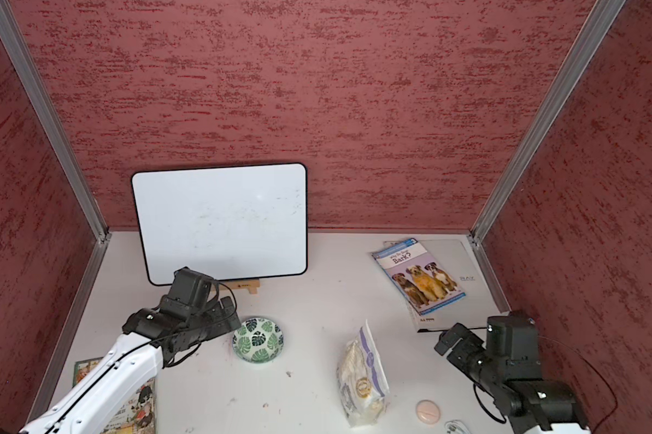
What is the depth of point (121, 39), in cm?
84.0
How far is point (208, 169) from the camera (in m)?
0.918
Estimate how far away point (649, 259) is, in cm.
70.7
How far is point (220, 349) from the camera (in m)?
0.973
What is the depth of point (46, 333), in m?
0.991
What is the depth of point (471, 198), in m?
1.178
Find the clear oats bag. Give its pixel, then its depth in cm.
(364, 387), 76.7 cm
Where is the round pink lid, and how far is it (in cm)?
(428, 411), 87.1 cm
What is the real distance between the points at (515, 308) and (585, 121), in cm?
49.7
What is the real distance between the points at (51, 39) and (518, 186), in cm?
120.3
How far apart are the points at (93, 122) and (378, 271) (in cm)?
84.6
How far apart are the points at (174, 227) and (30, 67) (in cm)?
46.0
